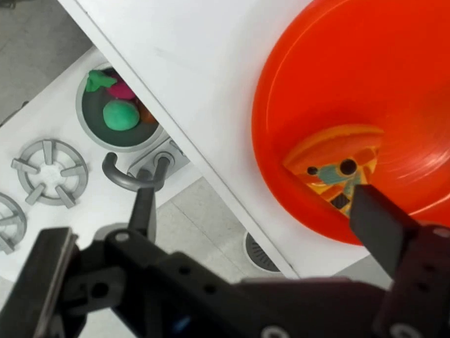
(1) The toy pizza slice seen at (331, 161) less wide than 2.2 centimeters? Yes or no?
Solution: No.
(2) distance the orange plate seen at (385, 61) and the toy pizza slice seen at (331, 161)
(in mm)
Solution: Roughly 73 millimeters in a straight line.
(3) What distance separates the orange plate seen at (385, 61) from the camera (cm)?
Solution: It's 23.5 centimeters away.
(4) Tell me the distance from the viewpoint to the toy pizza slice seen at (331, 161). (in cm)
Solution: Close to 23.9 centimeters.
